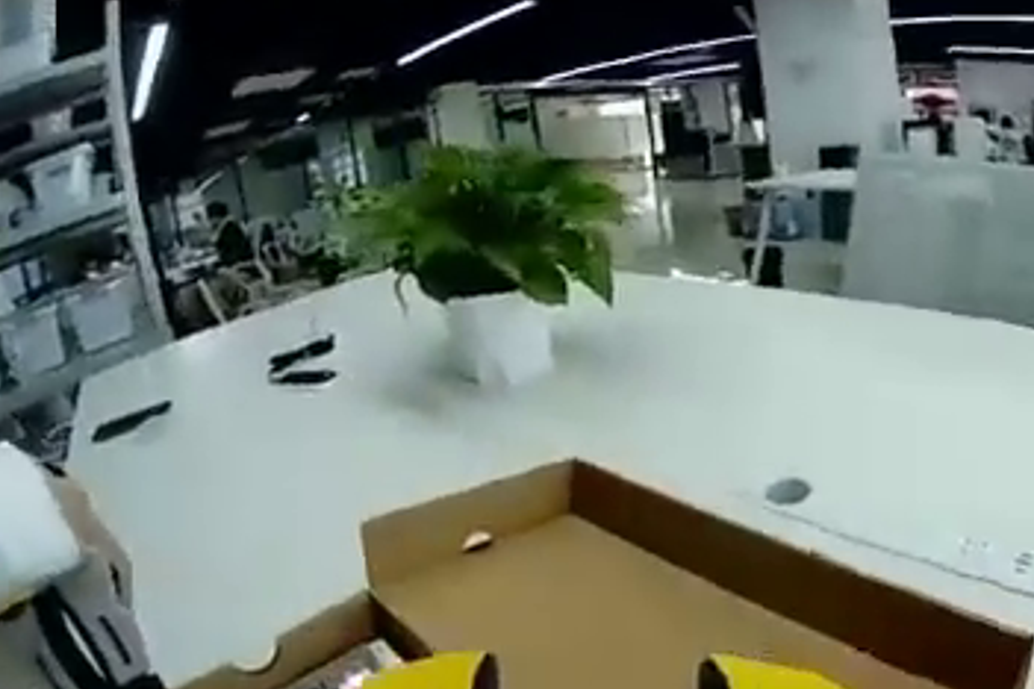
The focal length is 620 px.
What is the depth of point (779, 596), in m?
0.300
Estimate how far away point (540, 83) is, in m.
5.240
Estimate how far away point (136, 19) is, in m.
2.555
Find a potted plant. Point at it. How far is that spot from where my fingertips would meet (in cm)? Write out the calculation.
Where the fingertips would meet: at (630, 632), depth ≈ 12.8 cm
Potted plant: at (499, 228), depth ≈ 73.8 cm
Forward = object depth − fingertip depth = 73.8 − 12.8 = 61.0 cm
Right of the fingertips ≈ -10.8 cm
Down from the fingertips ≈ -24.0 cm
Total distance = √(forward² + right² + down²) = √(61.0² + (-10.8)² + (-24.0)²) = 66.4 cm
